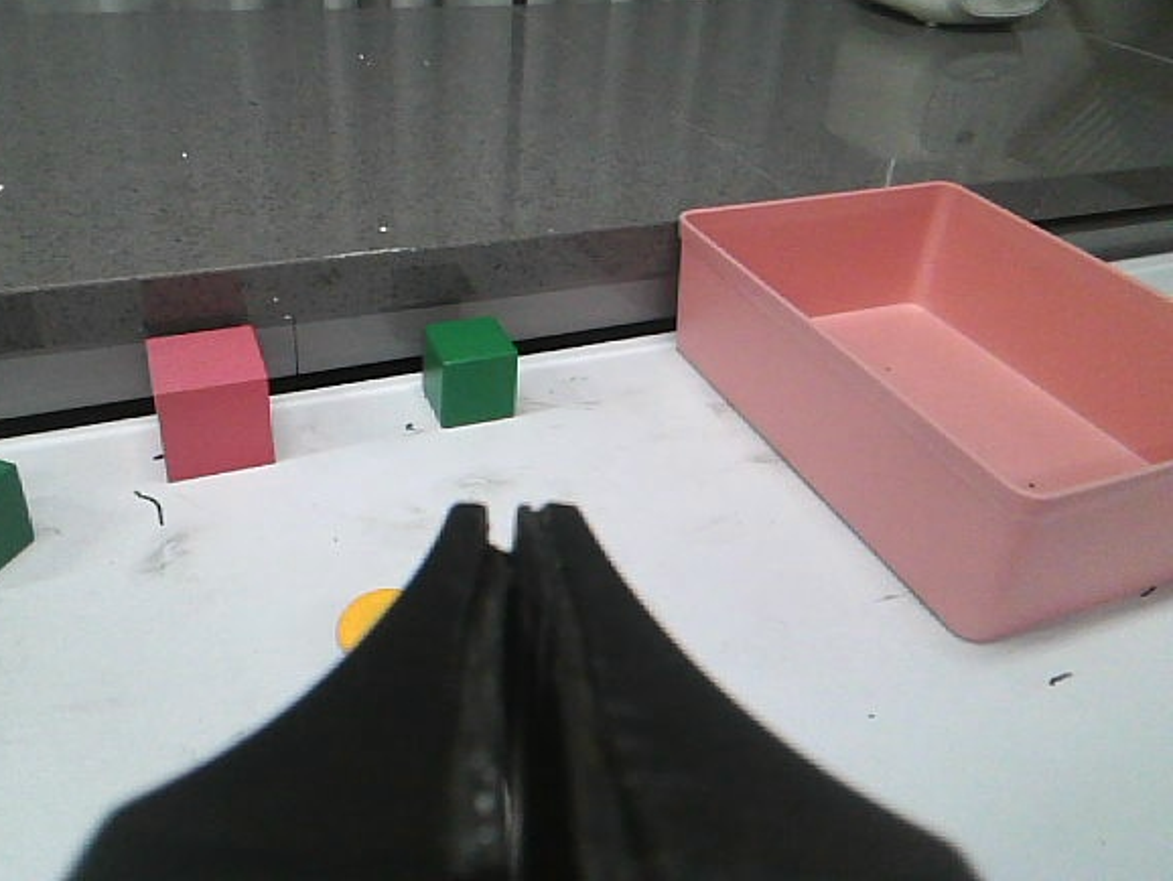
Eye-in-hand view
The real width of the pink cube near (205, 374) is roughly 5.8 cm.
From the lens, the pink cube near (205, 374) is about 54.3 cm away.
